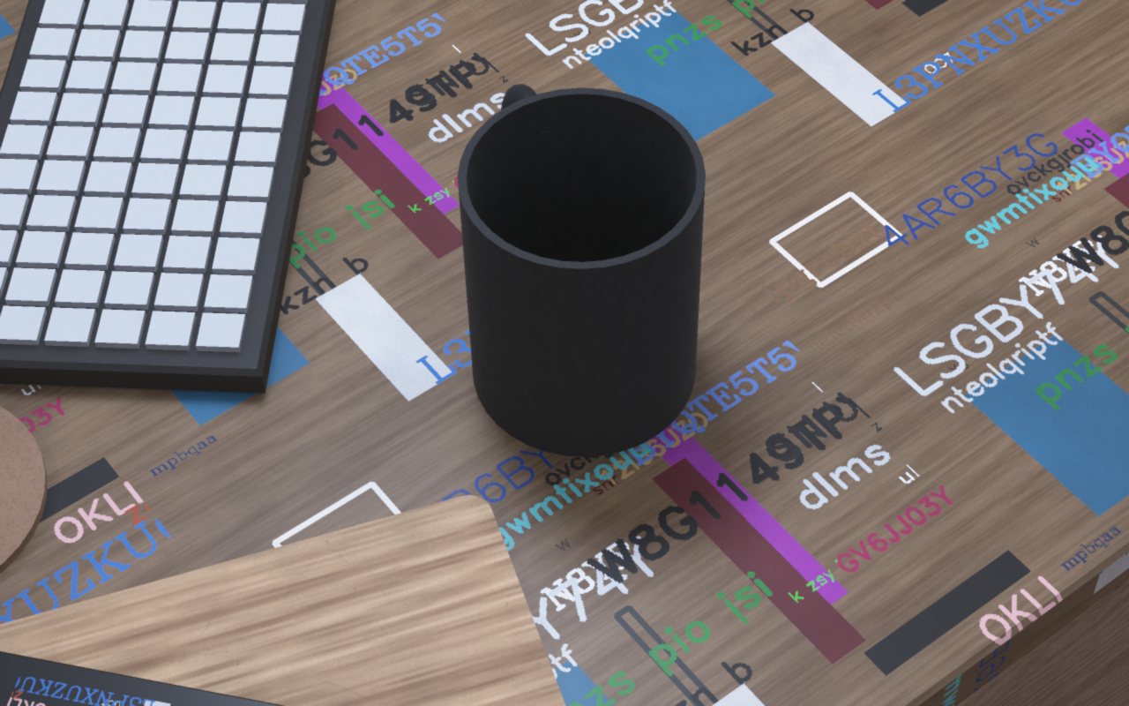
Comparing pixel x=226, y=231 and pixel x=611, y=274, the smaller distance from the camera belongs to pixel x=611, y=274.
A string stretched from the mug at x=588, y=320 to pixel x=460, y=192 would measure 6.1cm.
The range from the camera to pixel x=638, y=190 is 80.1cm.
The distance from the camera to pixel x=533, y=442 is 80.2cm.
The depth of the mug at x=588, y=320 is 74.1cm.
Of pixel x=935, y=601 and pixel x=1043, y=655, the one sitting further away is pixel x=1043, y=655.
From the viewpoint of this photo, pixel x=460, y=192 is 74.2cm away.
